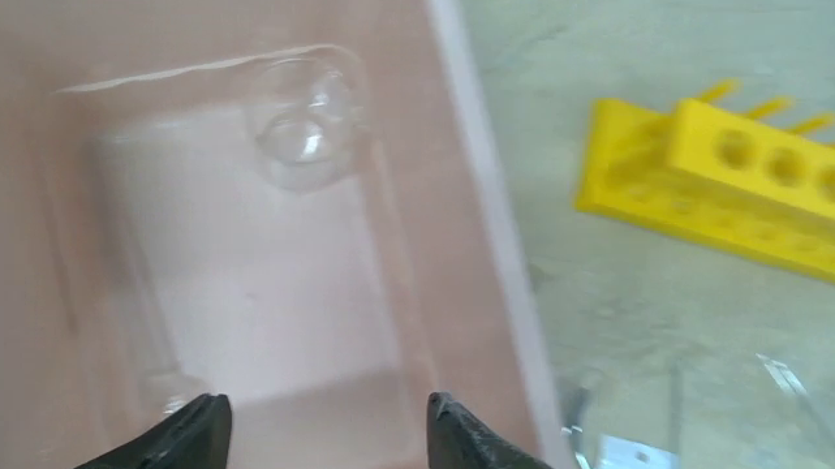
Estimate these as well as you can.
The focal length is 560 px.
With respect to the gripper, is the yellow holed rack at [710, 176] located on the left or on the right?
Answer:
right
What is the forward (approach-axis) distance from the jaw tips to the yellow holed rack at [710, 176]?
Answer:
16.4 cm
